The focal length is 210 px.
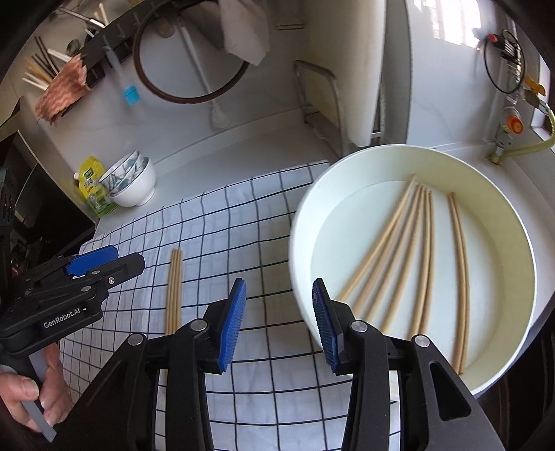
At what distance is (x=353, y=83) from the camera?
20.0 centimetres

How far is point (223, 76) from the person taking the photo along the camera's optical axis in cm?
34.2

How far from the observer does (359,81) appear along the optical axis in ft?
0.625

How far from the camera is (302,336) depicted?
0.209 meters

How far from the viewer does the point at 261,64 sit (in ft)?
1.091

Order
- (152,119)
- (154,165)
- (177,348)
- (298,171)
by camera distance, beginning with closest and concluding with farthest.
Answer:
(177,348)
(298,171)
(152,119)
(154,165)

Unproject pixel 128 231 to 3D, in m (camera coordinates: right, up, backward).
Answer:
(-0.326, 0.010, -0.379)

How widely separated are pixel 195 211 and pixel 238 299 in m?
0.291

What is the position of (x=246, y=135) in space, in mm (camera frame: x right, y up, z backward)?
(-77, 240, -465)

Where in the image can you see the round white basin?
[513, 243]

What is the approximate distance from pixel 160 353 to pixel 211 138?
494 mm

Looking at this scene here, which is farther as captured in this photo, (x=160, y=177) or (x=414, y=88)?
(x=160, y=177)

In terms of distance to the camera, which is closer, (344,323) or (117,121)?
(344,323)

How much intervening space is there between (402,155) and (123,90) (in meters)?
0.556

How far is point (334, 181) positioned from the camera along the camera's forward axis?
0.239 metres

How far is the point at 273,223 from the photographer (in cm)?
30.6

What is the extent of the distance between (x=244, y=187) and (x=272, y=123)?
22.6 cm

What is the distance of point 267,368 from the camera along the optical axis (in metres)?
0.198
